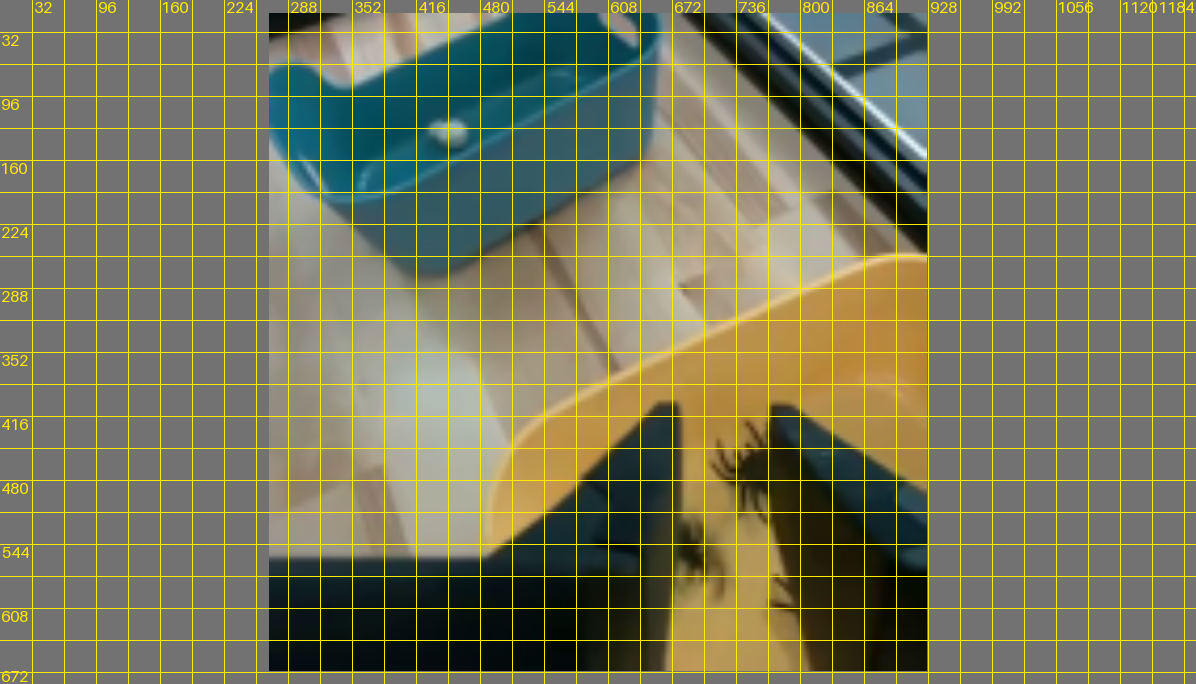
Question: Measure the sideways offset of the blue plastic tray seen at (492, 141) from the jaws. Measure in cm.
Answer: Left by 7.8cm.

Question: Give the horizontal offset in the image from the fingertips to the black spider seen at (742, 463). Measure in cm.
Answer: Right by 1.1cm.

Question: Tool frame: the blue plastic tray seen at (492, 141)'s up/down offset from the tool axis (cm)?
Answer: Up by 4.6cm.

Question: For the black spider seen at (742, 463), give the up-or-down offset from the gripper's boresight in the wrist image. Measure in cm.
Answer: Down by 5.6cm.

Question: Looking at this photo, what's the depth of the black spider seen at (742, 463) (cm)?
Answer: Around 20.2cm.

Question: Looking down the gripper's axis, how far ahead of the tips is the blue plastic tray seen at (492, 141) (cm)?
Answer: Around 12.7cm.

